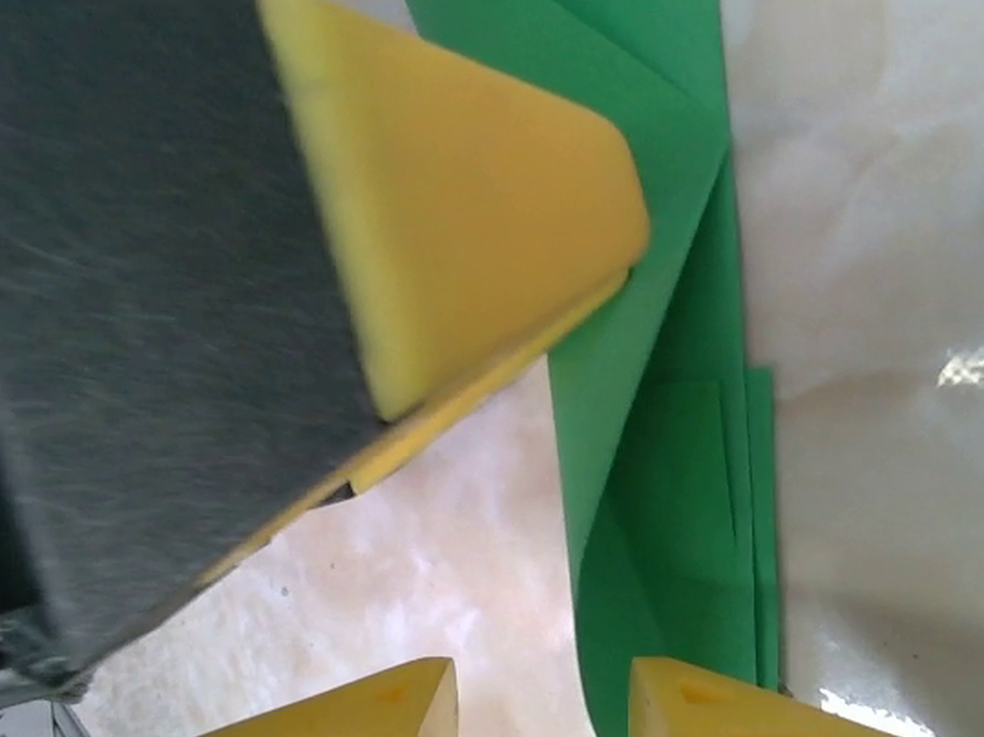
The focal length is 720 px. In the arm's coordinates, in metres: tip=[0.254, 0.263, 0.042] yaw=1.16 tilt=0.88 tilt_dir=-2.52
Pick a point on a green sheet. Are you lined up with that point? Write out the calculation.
Green sheet: at (672, 566)
Spot straight below the gripper: (698, 628)
Gap right in the picture ≈ -0.004 m
Gap up in the picture ≈ 0.010 m
Picture right, in the arm's axes = (cos(yaw), sin(yaw)) = (cos(1.16), sin(1.16)) = (0.399, 0.917)
Picture up, in the arm's axes = (-sin(yaw), cos(yaw)) = (-0.917, 0.399)
Move = gap right × picture right + gap up × picture up = -0.004 × (0.399, 0.917) + 0.010 × (-0.917, 0.399) = (-0.011, 0.000) m
Target = tip + move = (0.254, 0.263) + (-0.011, 0.000) = (0.243, 0.263) m
Distance to move = √((-0.011)² + 0.000²) = 0.011 m
Lined up (within 0.02 m)? 0.011 < 0.02, so yes
